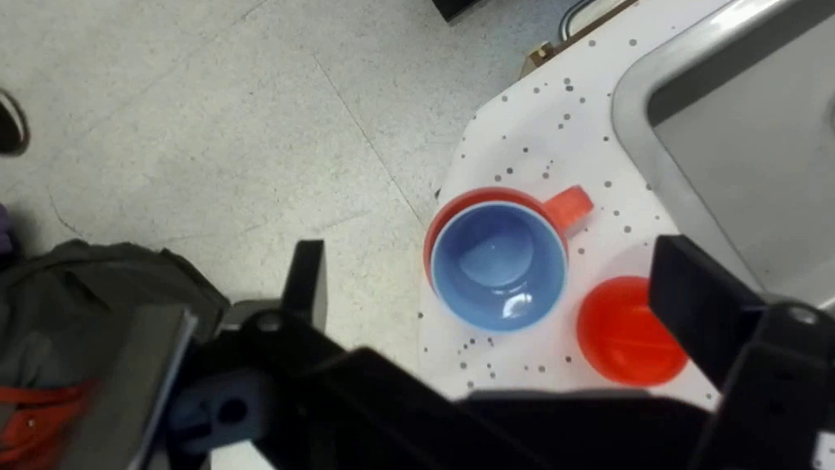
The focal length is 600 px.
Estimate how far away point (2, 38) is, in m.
0.94
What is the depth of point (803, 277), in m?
0.32
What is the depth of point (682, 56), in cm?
27.4
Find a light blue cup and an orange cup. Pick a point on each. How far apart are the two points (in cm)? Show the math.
Light blue cup: pixel (497, 255), depth ≈ 27.3 cm
Orange cup: pixel (631, 350), depth ≈ 24.9 cm
Gap in the image plane ≈ 6.3 cm
Depth gap = 27.3 − 24.9 = 2.4 cm
Straight-line distance = √(gap in the image plane² + depth gap²) = √(6.3² + 2.4²) = 6.7 cm
